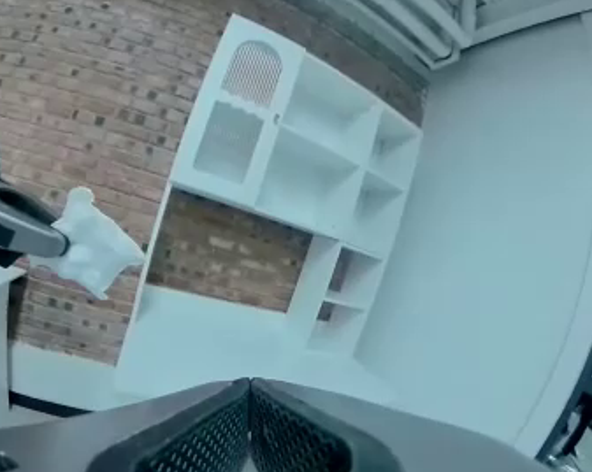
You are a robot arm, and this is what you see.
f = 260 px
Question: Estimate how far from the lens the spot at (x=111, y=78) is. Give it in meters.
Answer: 0.870

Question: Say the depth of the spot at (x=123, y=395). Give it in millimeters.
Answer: 455

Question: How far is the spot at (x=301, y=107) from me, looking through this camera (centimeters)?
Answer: 116.7

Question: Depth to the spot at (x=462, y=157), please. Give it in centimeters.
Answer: 130.6

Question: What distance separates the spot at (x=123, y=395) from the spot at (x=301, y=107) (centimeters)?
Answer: 125.1

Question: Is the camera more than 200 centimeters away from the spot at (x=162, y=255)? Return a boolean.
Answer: false

